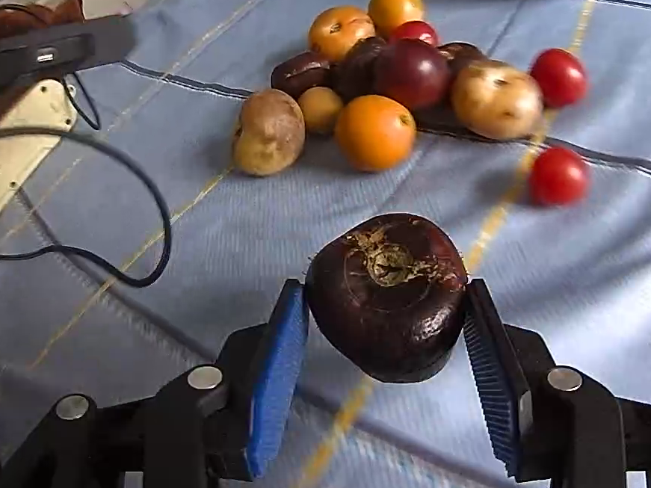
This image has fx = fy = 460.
Vertically in the frame, which direction is the dark brown fruit at (382,288) from the dark purple fruit at (353,78): down or up?
down
If someone dragged the dark brown fruit at (382,288) to the dark purple fruit at (353,78), would that drag bring the object closer to the camera or farther from it?
farther
At a 0.02 m opening, is the dark brown fruit at (382,288) too wide for the gripper fingers? Write 1 for yes and 0 for no.
1
